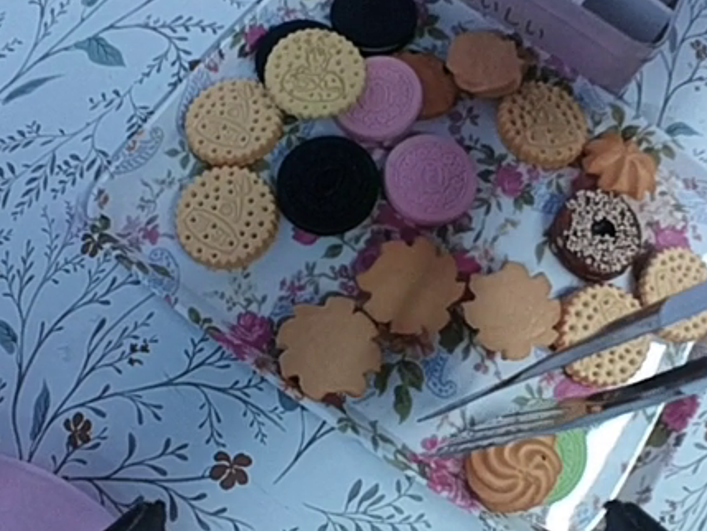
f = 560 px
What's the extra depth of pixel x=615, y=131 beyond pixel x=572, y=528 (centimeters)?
4.7 centimeters.

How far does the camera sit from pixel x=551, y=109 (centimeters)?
26.3 centimeters.

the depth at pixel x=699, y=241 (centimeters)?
26.0 centimeters.

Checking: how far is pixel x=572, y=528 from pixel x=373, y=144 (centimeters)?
20.5 centimeters.

